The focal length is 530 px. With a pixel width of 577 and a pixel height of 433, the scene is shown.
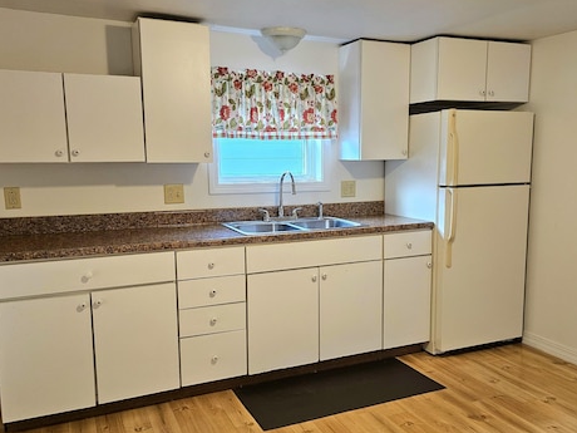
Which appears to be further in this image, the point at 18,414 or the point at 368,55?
the point at 368,55

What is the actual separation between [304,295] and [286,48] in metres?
1.48

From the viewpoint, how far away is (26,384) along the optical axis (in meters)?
2.52

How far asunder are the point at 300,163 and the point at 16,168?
171 cm

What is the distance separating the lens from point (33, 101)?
268cm

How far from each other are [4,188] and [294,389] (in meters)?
1.92

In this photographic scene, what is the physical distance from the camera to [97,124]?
9.17ft

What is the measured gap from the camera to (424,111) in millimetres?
3777

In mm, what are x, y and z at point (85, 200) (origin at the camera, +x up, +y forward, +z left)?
(89, 3080, 1143)

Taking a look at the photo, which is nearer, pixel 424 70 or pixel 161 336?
pixel 161 336

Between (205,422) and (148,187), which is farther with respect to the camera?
(148,187)

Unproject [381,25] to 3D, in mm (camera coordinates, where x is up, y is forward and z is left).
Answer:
(1091, 3090, -538)

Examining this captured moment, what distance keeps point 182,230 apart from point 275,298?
2.20 feet

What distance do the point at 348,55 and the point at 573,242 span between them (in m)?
1.87

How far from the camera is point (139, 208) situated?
3196 millimetres

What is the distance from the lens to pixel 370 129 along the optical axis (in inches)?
137

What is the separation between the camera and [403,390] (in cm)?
294

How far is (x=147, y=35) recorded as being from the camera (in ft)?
9.32

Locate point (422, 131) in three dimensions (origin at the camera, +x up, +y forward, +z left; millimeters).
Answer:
(552, 3450, -868)

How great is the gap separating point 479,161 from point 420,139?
16.0 inches

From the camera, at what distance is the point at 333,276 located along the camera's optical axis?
3127 millimetres
